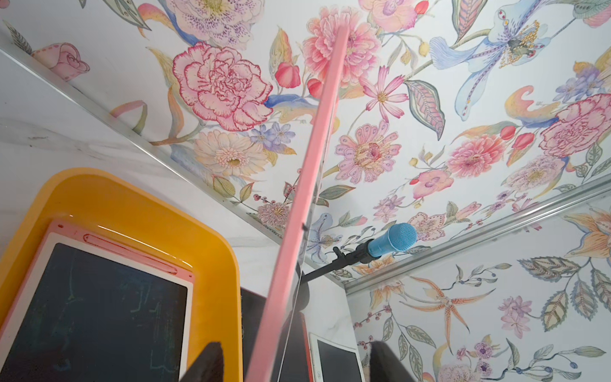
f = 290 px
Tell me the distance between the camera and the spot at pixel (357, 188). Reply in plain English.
Maybe 661 millimetres.
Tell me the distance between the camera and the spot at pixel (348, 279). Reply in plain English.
Maybe 975 millimetres.
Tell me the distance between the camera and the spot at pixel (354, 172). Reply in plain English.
Maybe 625 millimetres.
